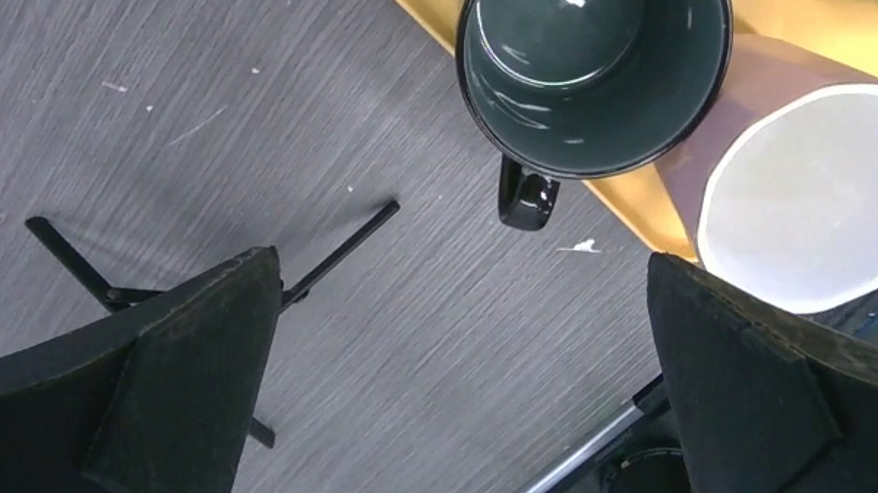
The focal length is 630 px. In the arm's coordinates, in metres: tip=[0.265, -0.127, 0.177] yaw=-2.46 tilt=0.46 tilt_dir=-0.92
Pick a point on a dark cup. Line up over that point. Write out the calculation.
Dark cup: at (594, 15)
Where the gripper would land: (461, 83)
Error right in the image ~ 0.058 m
Error up in the image ~ 0.034 m
Image right, in the arm's axes = (cos(yaw), sin(yaw)) = (cos(-2.46), sin(-2.46)) = (-0.777, -0.630)
Image up, in the arm's axes = (-sin(yaw), cos(yaw)) = (0.630, -0.777)
Move = error right * image right + error up * image up = 0.058 * (-0.777, -0.630) + 0.034 * (0.630, -0.777) = (-0.024, -0.063) m
Target = tip + move = (0.265, -0.127) + (-0.024, -0.063) = (0.241, -0.190) m
Length of the move = sqrt((-0.024)**2 + (-0.063)**2) = 0.067 m
Lined up before moving (within 0.02 m)? 0.067 >= 0.02, so no
